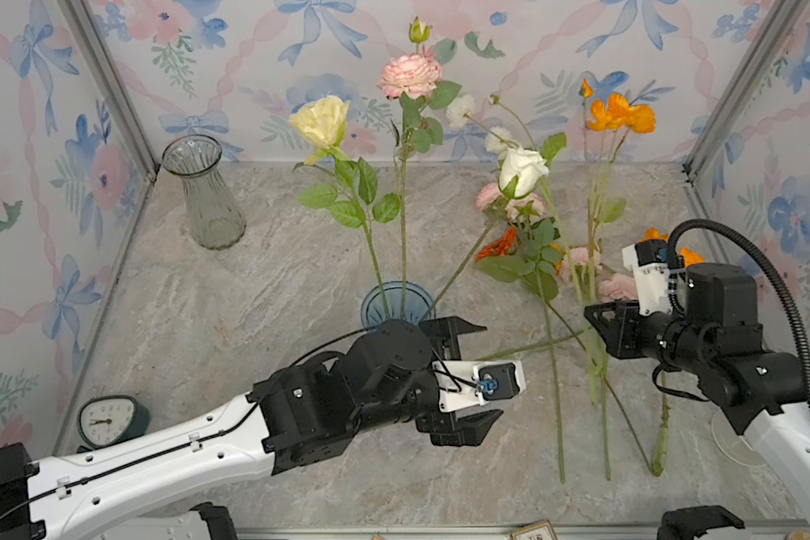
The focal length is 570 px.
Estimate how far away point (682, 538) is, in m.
0.667
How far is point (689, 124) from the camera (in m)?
1.190
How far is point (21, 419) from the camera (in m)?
0.839
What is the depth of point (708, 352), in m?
0.590
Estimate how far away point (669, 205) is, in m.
1.175
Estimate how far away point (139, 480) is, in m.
0.446
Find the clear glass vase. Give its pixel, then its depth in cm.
(197, 159), 100.0 cm
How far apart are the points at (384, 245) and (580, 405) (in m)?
0.445
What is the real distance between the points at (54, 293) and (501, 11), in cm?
88.9
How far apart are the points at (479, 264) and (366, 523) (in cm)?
46.9
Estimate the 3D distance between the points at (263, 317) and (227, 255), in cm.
16.0
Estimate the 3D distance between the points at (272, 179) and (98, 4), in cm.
44.4
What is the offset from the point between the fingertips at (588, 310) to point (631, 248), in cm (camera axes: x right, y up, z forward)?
2.9, 8.9, -7.5
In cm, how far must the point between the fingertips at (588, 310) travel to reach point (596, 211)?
14.8
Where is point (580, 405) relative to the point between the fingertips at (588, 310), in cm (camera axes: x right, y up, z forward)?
2.6, -16.6, 10.9
